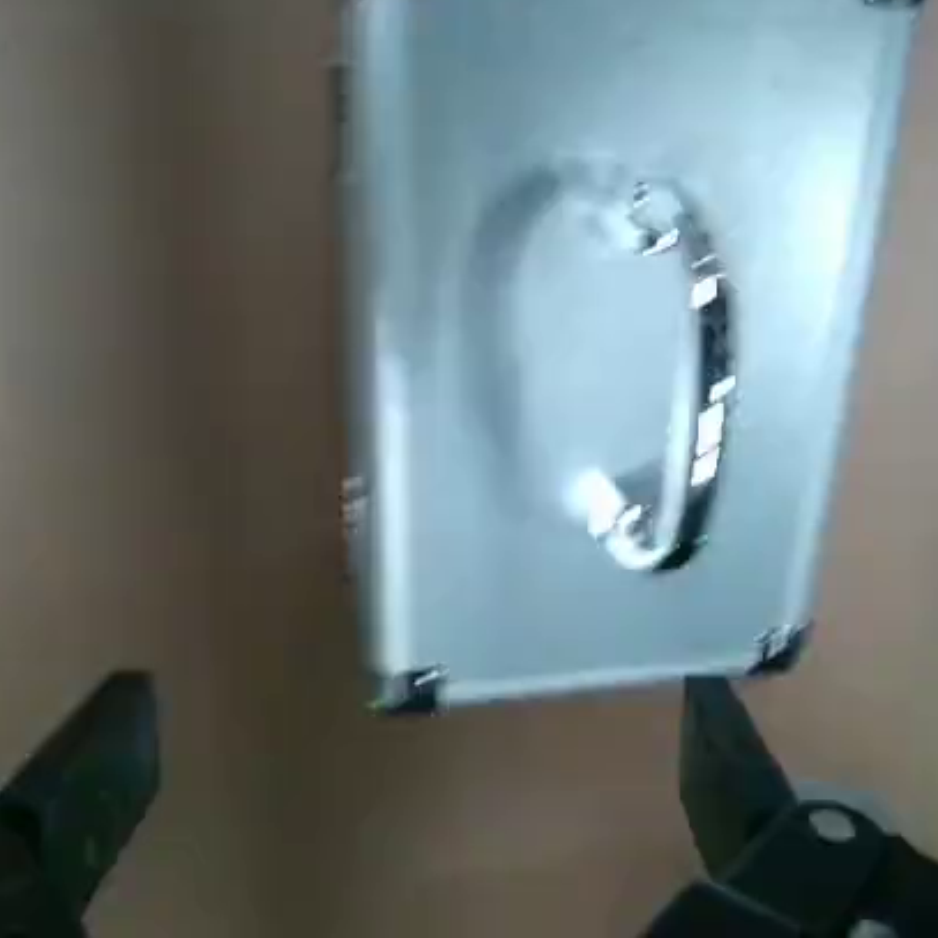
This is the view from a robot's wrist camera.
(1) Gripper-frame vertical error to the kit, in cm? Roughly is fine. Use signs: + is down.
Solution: -7
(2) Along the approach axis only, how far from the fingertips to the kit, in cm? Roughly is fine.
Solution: 11
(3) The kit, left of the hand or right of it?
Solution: right
